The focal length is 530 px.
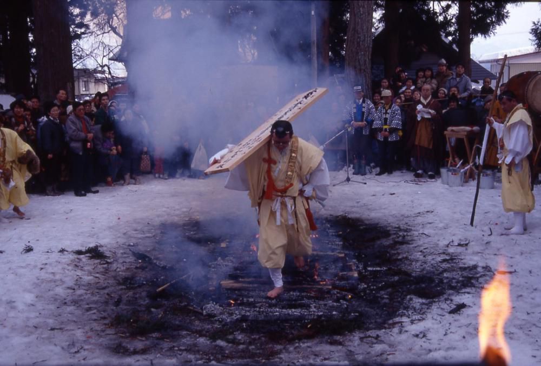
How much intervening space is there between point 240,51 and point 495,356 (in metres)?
9.15

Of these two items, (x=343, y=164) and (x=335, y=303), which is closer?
(x=335, y=303)

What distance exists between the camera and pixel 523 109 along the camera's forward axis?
632 cm

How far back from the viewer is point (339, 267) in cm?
574

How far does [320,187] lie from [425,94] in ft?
19.9

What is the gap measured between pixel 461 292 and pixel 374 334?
3.75 ft

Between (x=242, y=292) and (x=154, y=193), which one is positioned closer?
(x=242, y=292)

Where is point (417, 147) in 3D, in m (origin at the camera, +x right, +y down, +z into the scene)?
(2.92, -0.71, 10.55)

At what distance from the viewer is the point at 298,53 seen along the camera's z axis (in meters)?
11.8

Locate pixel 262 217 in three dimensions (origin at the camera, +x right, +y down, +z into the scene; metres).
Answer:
(-0.08, 0.33, 5.18)

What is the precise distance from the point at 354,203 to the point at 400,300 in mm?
3942

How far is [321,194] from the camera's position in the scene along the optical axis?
5469mm

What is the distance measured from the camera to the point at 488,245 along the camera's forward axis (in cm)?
597

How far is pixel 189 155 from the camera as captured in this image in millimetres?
11086

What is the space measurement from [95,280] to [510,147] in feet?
16.0

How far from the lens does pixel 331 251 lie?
6.31 meters

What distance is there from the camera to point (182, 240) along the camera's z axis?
6871 millimetres

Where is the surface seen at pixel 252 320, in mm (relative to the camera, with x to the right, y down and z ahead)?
(-154, 1172, 4516)

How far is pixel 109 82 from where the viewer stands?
27766mm

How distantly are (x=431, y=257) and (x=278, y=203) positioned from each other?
1.92 meters

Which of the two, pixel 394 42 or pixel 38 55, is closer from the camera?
pixel 38 55

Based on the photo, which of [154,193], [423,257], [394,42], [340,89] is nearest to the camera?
[423,257]

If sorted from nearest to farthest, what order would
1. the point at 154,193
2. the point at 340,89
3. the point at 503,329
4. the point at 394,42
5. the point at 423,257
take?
the point at 503,329 < the point at 423,257 < the point at 154,193 < the point at 340,89 < the point at 394,42
